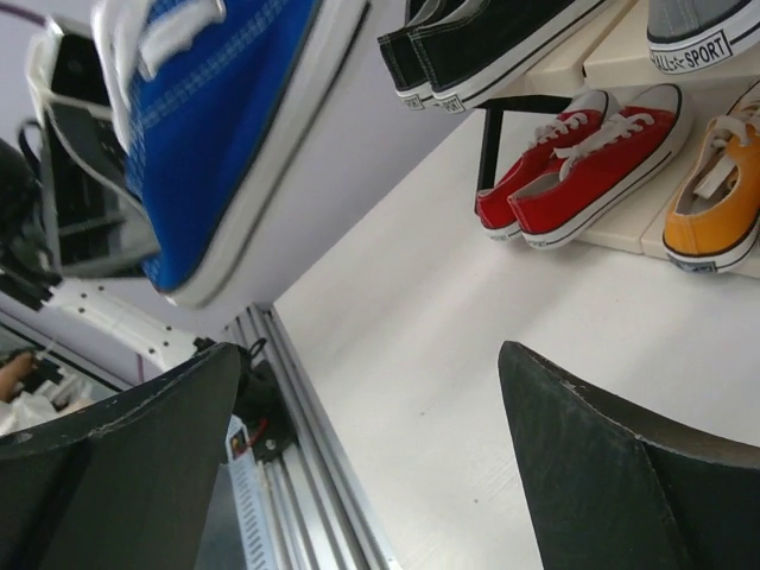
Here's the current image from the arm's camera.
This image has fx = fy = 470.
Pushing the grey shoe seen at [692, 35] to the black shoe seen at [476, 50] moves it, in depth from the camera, farther
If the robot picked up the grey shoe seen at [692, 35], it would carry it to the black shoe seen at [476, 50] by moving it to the left in the frame.
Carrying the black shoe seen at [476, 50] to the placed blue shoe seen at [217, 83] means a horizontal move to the left in the frame.
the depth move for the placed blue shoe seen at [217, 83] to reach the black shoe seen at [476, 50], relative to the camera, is farther
